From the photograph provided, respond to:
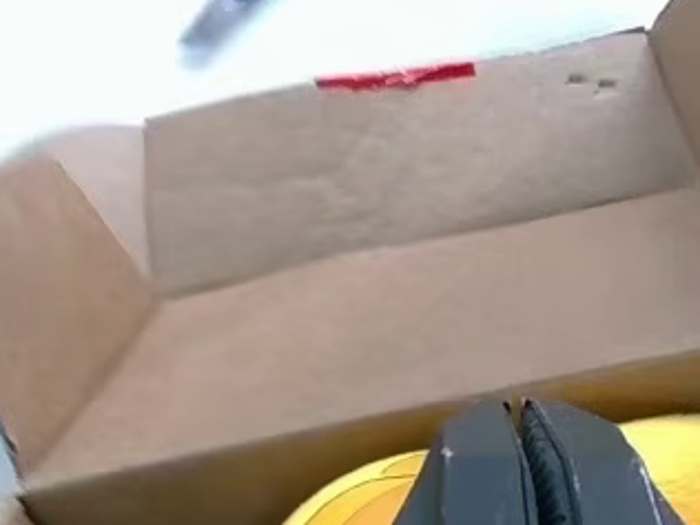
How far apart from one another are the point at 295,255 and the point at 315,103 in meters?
0.050

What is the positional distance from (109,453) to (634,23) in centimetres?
18.8

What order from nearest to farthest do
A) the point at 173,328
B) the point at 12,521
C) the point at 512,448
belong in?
the point at 512,448 → the point at 12,521 → the point at 173,328

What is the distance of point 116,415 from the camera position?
0.166 metres

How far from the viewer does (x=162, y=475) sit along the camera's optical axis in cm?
14.7

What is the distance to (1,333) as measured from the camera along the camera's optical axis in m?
0.165

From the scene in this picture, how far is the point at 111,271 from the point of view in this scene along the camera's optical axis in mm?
215

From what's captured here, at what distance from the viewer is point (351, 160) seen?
23.8 cm

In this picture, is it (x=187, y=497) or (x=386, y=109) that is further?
(x=386, y=109)

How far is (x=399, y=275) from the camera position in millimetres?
204

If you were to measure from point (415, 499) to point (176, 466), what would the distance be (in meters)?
0.083

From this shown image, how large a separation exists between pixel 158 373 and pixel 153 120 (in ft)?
0.324

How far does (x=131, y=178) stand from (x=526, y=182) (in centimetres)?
10.5

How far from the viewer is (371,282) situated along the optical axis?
0.204 m

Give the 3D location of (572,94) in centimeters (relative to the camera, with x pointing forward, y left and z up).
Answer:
(23.7, -6.0, 4.5)

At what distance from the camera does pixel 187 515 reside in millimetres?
151

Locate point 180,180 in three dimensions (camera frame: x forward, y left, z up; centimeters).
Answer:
(24.4, 4.4, 2.1)

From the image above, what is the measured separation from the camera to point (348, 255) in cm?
22.2

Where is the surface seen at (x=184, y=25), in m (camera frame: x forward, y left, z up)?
(0.281, 0.049, 0.071)

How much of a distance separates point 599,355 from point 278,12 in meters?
0.174

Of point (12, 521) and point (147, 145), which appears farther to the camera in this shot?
point (147, 145)

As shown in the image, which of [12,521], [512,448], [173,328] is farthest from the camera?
[173,328]

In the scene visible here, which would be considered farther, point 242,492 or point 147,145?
point 147,145
